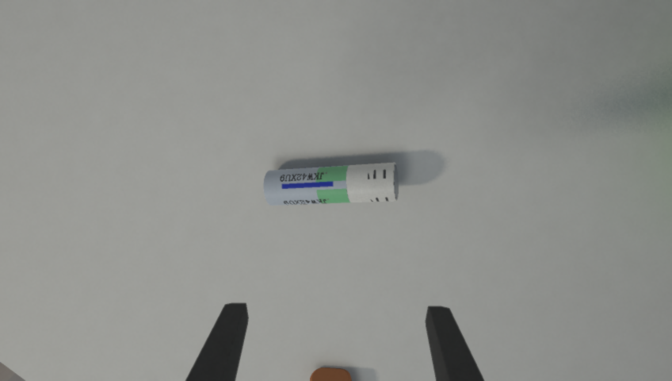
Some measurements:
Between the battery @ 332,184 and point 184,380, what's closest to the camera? The battery @ 332,184.
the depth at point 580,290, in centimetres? 21.0 cm.
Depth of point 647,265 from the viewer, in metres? 0.194 m.
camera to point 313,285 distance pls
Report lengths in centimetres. 24.8 cm.
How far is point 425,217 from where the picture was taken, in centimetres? 20.6 cm.
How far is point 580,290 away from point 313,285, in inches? 5.9 in.
